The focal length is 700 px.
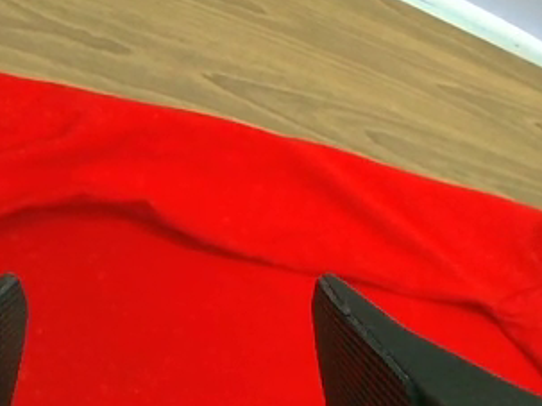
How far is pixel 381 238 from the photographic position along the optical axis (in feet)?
1.501

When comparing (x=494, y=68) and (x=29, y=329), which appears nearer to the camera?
(x=29, y=329)

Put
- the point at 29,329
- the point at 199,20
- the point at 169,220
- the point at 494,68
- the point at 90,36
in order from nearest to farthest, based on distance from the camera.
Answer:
1. the point at 29,329
2. the point at 169,220
3. the point at 90,36
4. the point at 199,20
5. the point at 494,68

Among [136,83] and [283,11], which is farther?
[283,11]

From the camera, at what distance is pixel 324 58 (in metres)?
0.506

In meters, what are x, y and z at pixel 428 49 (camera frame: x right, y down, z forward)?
(0.122, -0.121, 0.566)

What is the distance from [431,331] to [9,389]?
353 mm

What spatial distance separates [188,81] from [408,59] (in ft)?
0.636

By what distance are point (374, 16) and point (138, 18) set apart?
198mm

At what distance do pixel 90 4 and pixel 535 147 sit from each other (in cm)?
36.4

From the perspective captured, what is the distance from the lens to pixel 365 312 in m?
0.122

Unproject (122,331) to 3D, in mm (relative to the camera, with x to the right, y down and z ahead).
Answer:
(-76, 66, 354)

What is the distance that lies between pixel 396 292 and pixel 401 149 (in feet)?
0.362

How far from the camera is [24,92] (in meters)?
0.375

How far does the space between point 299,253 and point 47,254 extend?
15.0 centimetres

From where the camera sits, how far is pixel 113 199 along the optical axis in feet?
1.231

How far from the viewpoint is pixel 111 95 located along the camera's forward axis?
0.400 m

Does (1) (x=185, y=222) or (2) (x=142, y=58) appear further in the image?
(2) (x=142, y=58)

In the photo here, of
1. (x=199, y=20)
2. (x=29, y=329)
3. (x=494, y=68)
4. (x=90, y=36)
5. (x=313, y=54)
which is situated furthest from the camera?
(x=494, y=68)

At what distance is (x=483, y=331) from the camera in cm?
47.0

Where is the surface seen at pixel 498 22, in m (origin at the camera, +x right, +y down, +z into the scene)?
(0.195, -0.156, 0.628)

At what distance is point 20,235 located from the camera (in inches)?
13.68

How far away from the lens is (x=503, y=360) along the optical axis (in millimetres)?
469
